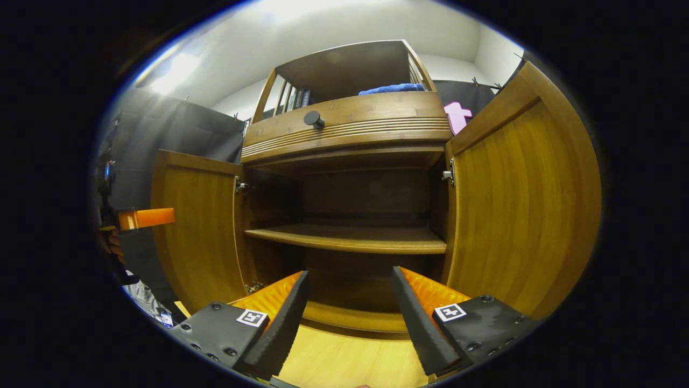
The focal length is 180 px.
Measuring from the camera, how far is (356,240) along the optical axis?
403 millimetres

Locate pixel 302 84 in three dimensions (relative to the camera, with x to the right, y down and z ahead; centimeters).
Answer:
(-21.9, -66.4, 68.4)

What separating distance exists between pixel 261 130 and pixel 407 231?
1.896 ft

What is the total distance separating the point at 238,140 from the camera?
4.092 ft

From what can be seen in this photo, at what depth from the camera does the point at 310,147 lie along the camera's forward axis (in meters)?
0.37

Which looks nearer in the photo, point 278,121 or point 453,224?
point 453,224

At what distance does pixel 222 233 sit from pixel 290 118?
1.373 feet

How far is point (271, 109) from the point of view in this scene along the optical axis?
121.1 cm

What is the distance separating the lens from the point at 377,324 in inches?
15.37

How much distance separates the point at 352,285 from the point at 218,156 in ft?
4.54

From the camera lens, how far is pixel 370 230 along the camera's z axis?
0.56 metres

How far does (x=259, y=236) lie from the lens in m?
0.44

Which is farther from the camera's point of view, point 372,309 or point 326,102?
point 372,309

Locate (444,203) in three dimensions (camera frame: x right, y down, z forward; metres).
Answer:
(0.227, 0.013, 0.346)

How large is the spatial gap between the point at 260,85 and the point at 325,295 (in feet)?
7.22

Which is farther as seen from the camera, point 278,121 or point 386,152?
point 278,121

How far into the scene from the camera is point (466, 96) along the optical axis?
2.292 ft
